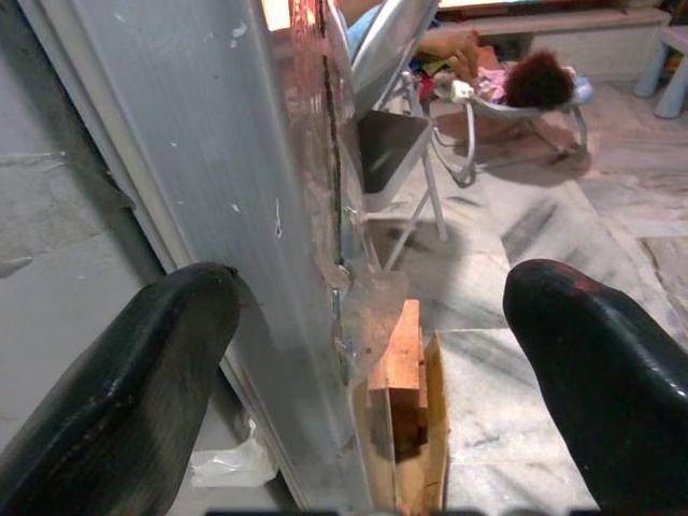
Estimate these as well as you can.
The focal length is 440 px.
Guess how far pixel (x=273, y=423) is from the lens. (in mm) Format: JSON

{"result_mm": 149}

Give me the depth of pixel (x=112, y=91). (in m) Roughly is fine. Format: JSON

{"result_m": 0.08}

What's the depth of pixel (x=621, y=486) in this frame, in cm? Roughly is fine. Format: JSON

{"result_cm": 7}

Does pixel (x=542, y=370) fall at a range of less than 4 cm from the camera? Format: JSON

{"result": false}

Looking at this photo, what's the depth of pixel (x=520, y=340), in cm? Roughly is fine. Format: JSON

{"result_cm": 10}

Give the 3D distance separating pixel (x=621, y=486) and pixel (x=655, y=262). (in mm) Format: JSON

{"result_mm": 1272}

